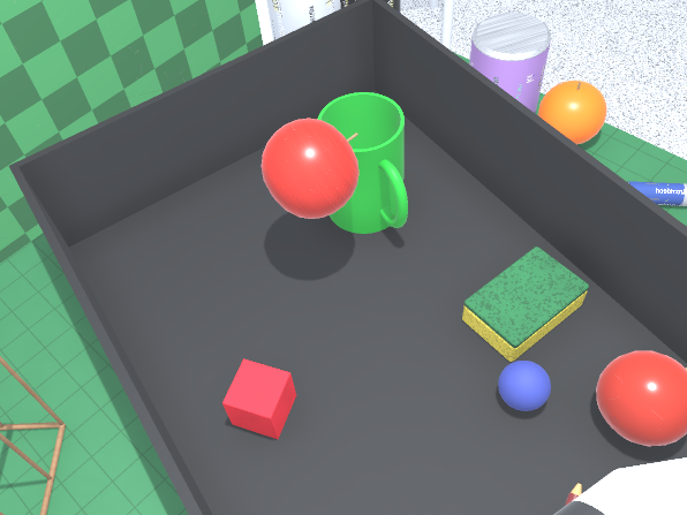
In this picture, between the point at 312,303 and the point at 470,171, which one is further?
the point at 470,171

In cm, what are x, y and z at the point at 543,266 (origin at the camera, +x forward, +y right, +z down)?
(61.0, 17.3, 0.8)

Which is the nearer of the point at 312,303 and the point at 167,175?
the point at 312,303

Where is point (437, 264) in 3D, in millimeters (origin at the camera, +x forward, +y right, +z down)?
(656, 88, 7)

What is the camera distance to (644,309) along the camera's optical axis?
0.591m

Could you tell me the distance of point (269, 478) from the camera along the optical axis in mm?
539

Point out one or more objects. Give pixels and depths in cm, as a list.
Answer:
- ball (525,385): 53.5 cm
- sponge (523,303): 58.8 cm
- block (259,399): 53.6 cm

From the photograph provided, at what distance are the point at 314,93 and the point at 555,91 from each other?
248mm

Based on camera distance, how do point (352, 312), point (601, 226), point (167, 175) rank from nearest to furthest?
point (601, 226)
point (352, 312)
point (167, 175)

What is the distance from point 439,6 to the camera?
2403 mm

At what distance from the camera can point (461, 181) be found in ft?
2.352

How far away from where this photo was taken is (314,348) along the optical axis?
1.996 feet

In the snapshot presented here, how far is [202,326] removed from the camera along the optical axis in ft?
2.065

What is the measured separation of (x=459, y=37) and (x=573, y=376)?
1.906m

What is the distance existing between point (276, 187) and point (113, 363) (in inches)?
7.24

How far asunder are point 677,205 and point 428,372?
0.299 meters

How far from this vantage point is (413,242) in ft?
2.208

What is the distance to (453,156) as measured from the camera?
73.4 cm
